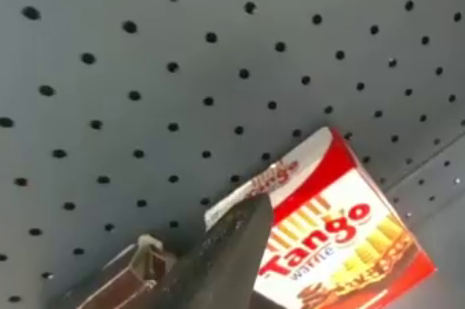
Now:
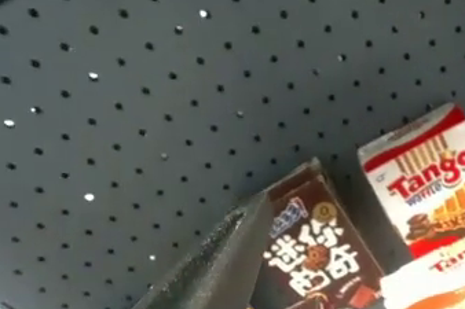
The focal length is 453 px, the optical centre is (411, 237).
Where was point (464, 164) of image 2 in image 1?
[359, 216]
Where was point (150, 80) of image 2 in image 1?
out of view
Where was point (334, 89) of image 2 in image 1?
[140, 142]
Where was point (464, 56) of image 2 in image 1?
[335, 57]
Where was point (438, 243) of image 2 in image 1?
[344, 304]
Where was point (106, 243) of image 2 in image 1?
out of view
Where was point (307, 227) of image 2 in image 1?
out of view
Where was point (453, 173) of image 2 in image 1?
[346, 230]
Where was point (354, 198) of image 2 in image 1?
hidden
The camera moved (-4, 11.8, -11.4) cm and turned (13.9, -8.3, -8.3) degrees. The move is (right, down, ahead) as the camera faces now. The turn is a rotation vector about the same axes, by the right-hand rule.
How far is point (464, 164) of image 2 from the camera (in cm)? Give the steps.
Match in image 1: (359, 216)
Lens distortion: small
Corrected for the turn = (359, 216) rotated by (-13.9, 8.3, 8.3) degrees = (420, 324)
Parallax in y = 324 - 164 = 160 px
Pixels from centre = 324 - 237 = 87 px
Depth = (focal length * move down - pixels from centre * move ahead) / parallax = (453 * 11.8 - 87 * (-11.4)) / 160 = (5345.4 - (-991.8)) / 160 = 6337.2 / 160 = 39.6 cm
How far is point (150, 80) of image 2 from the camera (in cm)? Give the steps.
Match in image 1: out of view, so can't triangulate
Depth by eye ≈ 34.2 cm
